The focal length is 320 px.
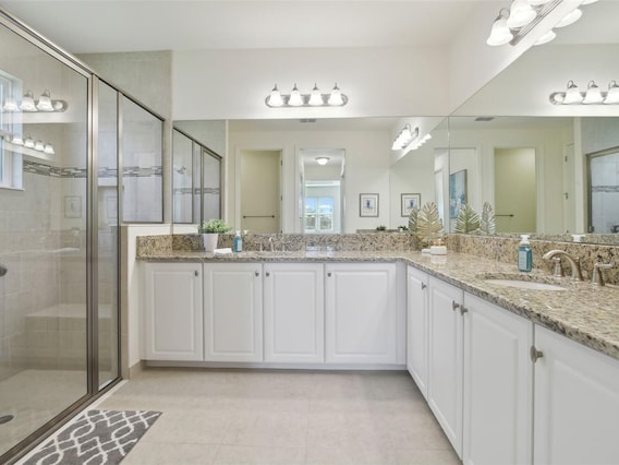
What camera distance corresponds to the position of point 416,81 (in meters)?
2.71

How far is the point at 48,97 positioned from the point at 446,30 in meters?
2.90

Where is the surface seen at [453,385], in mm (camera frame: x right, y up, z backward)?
(637, -676, -1396)

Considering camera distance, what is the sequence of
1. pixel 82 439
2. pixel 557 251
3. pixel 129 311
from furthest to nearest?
pixel 129 311 → pixel 82 439 → pixel 557 251

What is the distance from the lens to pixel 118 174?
2253 mm

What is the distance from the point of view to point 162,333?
2325 mm

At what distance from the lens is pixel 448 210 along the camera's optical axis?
267 cm

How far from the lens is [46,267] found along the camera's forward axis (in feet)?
6.40

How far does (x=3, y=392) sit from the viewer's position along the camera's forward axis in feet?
5.29

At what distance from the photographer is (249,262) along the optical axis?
7.51 ft

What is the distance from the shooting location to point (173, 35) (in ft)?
8.36

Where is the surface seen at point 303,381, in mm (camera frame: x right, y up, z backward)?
(-41, -1028, -2184)

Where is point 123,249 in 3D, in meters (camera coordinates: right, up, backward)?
(-1.31, -0.12, -2.23)

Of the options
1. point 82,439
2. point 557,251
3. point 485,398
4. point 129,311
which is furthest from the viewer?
point 129,311

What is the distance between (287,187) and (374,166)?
795 millimetres

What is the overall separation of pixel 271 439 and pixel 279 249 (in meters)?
1.48

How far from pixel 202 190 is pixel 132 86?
1088 millimetres

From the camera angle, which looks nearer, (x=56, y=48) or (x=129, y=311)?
(x=56, y=48)

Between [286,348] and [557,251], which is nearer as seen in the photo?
[557,251]

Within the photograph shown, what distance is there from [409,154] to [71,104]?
8.35 feet

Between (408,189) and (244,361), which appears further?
(408,189)

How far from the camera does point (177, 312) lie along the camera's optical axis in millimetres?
2315

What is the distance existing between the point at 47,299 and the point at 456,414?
95.1 inches
